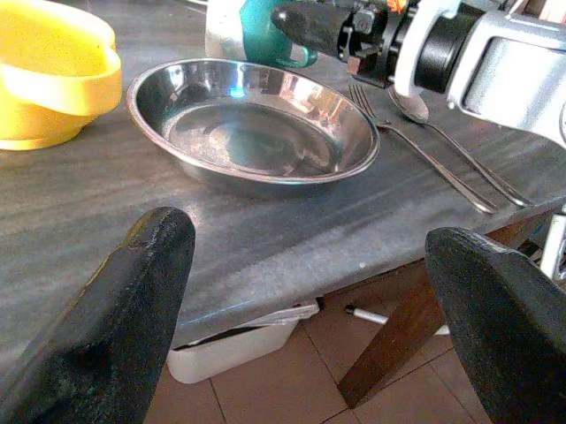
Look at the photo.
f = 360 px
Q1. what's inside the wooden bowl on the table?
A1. the bowl is actually shiny metal, not wood, and it looks empty.

Q2. hey which is further back, pixel (506, 345) or pixel (99, 227)
A2. pixel (99, 227)

Q3. How far does pixel (236, 33) lie from the point of view of this shot? Report lengths in m.
A3. 0.291 m

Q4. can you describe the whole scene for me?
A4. the camera looks down past two dark gripper fingers at a grey table holding tableware, including a round metal dish, a yellow container, a mug, a fork and a spoon. another robot gripper in black and silver comes in from the upper right. below the table edge there's a tiled floor, a brown wooden leg and a whitish plastic object.

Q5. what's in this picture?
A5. a shiny metal dish sits on a grey tabletop with a yellow container, a teal and white mug and some cutlery around it, while part of a robot arm reaches in from the top right.

Q6. please estimate depth for the metal fork at pixel (416, 146)
Report lengths in m.
A6. 0.299 m

